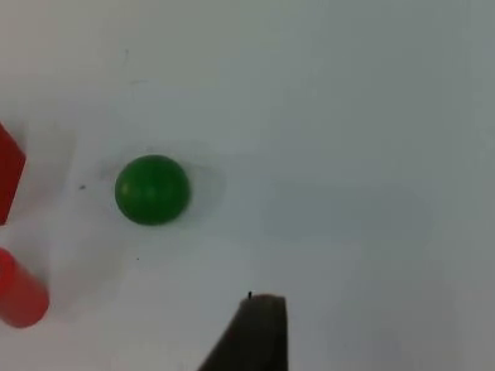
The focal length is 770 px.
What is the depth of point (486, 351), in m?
0.441
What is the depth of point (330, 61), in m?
0.543
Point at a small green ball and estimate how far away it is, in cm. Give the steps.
Pixel: (153, 188)
Endpoints: (115, 190), (190, 190)
Size in pixels = 190 - 115 = 75 px
True size: about 4.3 cm
Distance = focal length * true size / size in pixels = 770 * 4.3 / 75 = 44.1 cm
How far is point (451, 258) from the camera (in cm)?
46.9
